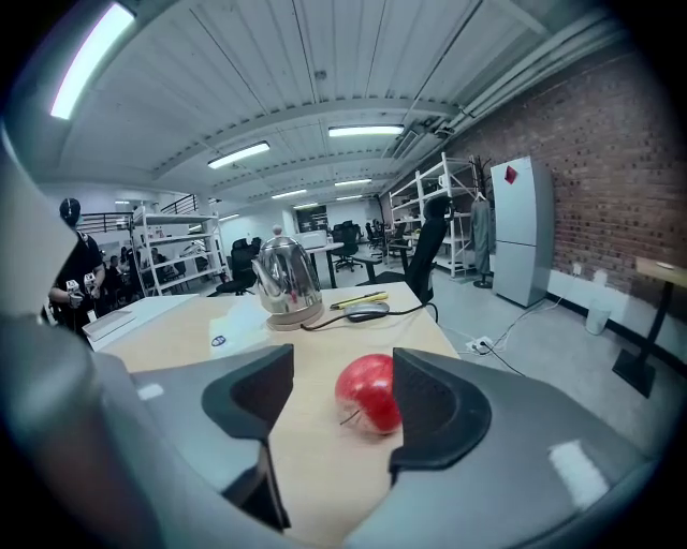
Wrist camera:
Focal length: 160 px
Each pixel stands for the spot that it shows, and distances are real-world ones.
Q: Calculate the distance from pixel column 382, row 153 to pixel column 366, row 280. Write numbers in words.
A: Two hundred ninety-six centimetres.
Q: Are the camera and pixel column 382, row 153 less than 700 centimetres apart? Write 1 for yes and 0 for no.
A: 1
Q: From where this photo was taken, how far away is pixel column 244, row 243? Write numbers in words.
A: Two hundred forty-six centimetres.
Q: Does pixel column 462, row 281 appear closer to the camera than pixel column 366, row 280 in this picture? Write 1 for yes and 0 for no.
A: 1
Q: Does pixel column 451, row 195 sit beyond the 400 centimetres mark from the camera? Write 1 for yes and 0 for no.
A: 0
